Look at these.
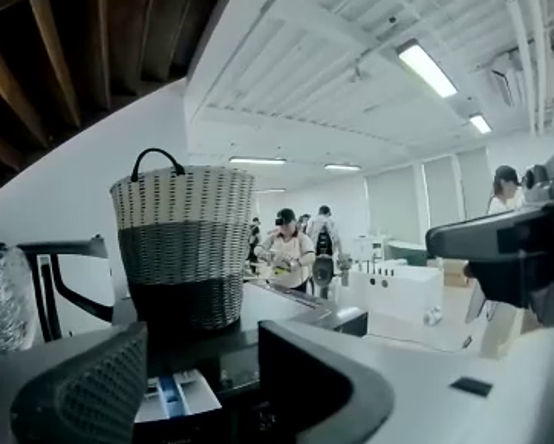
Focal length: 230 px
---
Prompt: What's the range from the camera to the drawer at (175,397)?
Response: approx. 0.4 meters

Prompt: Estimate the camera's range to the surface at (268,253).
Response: approx. 2.2 meters

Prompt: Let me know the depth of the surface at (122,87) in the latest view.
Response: approx. 1.3 meters

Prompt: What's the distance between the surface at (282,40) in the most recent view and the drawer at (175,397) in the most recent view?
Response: approx. 2.3 meters

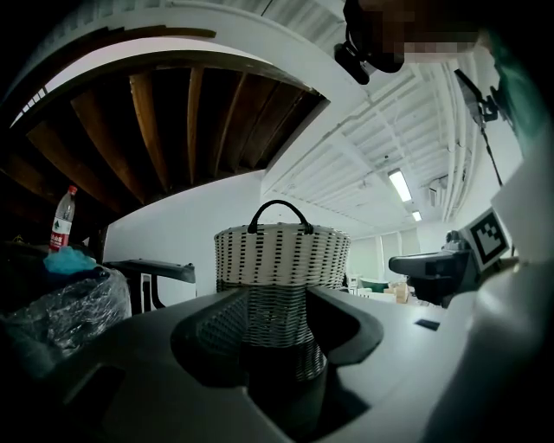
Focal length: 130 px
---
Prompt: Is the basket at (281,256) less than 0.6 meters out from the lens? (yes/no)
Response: yes

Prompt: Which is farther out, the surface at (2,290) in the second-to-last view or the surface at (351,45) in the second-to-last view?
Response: the surface at (351,45) in the second-to-last view

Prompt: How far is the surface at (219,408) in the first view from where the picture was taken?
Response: approx. 0.3 meters

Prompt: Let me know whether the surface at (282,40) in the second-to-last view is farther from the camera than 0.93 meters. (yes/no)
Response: yes

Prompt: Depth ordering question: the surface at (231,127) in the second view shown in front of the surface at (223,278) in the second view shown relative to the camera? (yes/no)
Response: no

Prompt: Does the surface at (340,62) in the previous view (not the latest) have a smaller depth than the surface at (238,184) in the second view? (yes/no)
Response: no

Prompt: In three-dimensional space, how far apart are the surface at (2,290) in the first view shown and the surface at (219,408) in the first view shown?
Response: approx. 0.6 meters

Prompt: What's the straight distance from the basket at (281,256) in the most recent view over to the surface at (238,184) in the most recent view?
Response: approx. 1.6 meters

